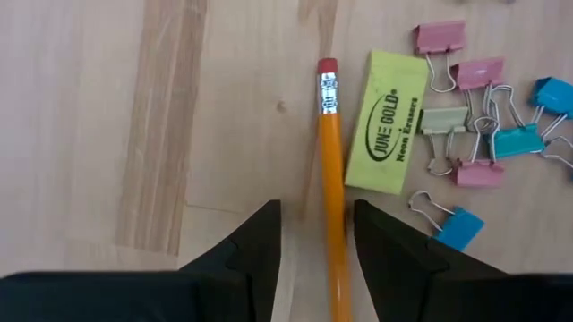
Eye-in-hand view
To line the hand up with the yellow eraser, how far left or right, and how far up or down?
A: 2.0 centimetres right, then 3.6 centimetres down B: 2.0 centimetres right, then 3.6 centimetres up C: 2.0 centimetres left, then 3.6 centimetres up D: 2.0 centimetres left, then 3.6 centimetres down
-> B: 2.0 centimetres right, then 3.6 centimetres up
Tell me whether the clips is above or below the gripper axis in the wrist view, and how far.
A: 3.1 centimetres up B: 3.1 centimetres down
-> A: 3.1 centimetres up
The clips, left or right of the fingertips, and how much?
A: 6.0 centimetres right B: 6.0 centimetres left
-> A: 6.0 centimetres right
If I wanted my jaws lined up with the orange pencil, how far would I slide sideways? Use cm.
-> 0.4 centimetres right
